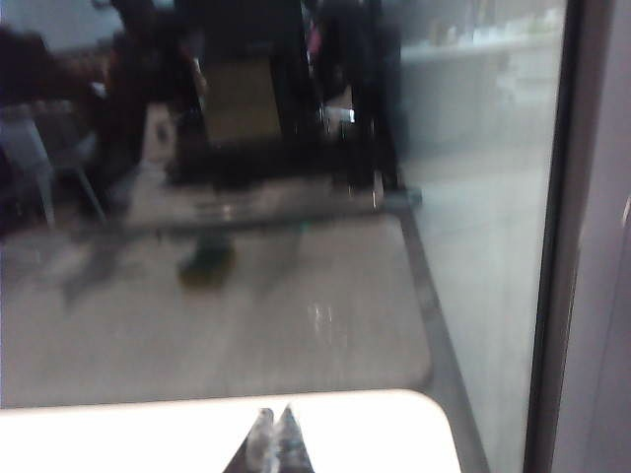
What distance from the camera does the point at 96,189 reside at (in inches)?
40.01

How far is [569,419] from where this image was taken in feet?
1.531

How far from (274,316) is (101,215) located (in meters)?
0.605

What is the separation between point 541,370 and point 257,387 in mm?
320

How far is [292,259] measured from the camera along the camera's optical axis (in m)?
0.795

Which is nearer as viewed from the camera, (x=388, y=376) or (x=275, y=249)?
(x=388, y=376)

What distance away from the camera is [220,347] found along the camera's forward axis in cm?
60.3

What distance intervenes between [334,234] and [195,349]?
1.177ft

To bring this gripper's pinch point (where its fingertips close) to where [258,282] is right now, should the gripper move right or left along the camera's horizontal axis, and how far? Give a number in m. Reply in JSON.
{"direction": "left", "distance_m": 0.094}

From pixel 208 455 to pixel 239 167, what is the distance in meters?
0.719

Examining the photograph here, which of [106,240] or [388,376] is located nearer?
[388,376]

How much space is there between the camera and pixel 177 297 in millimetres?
728

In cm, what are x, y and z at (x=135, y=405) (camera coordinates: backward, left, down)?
(-53.5, 22.0, 20.2)

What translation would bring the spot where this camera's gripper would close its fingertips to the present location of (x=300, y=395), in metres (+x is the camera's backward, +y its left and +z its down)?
(-0.419, 0.015, 0.147)

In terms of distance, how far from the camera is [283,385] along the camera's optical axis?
0.529 m

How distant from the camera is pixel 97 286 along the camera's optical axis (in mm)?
795

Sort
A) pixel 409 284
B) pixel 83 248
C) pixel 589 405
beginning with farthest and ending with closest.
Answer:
pixel 83 248 → pixel 409 284 → pixel 589 405

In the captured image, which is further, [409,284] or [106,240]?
[106,240]

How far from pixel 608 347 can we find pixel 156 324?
1.870 ft

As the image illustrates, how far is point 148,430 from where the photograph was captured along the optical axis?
0.497m

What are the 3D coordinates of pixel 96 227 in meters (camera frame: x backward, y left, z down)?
(-1.007, 0.503, -0.018)

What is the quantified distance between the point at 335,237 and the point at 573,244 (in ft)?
1.599

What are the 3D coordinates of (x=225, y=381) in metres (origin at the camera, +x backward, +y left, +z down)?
(-0.546, 0.116, 0.178)

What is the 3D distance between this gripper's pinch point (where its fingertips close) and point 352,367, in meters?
0.465

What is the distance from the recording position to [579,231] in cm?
39.4

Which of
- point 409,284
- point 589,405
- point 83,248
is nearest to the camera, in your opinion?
point 589,405

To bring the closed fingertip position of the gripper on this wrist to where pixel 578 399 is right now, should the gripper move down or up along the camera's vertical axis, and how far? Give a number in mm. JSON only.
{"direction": "down", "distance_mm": 129}
